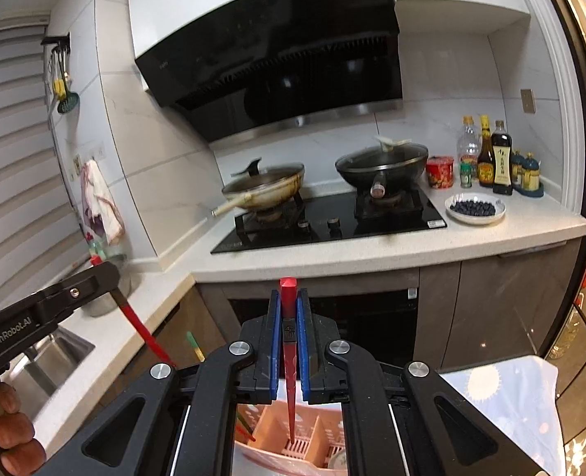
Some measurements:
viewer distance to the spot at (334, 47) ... 65.1cm
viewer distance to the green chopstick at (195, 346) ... 25.9cm
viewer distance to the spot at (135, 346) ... 51.1cm
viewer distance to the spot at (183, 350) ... 68.7cm
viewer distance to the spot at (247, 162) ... 118.3cm
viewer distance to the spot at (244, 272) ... 71.0cm
